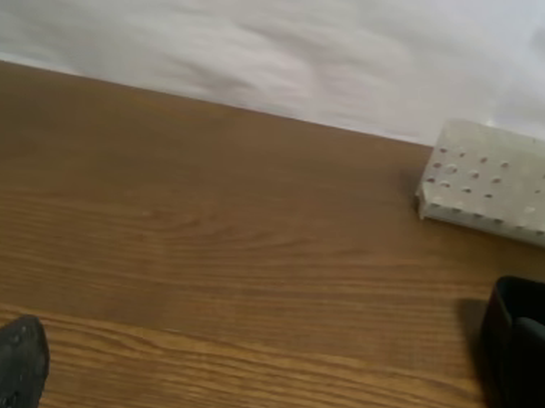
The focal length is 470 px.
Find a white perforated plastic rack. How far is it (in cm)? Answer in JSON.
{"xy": [516, 186], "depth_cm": 46.3}
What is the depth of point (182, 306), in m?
0.324
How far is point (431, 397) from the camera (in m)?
0.299
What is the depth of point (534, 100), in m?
0.611
